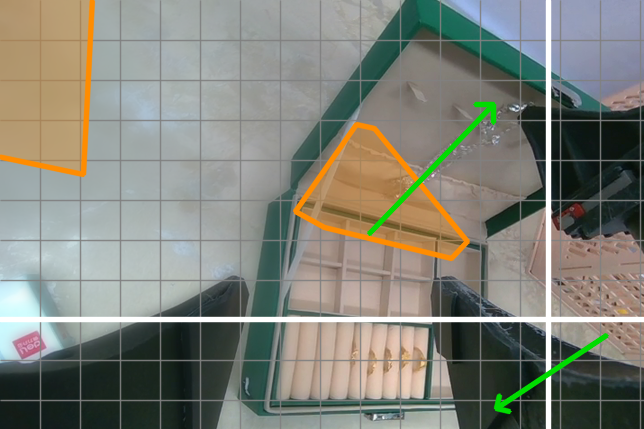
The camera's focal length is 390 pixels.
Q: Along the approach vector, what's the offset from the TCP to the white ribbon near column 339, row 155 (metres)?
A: approx. 0.123 m
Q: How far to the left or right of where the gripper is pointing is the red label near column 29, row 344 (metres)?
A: 0.195 m left
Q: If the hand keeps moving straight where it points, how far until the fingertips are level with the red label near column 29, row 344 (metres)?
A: approx. 0.019 m
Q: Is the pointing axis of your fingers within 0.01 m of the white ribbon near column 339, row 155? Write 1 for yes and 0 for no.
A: 0
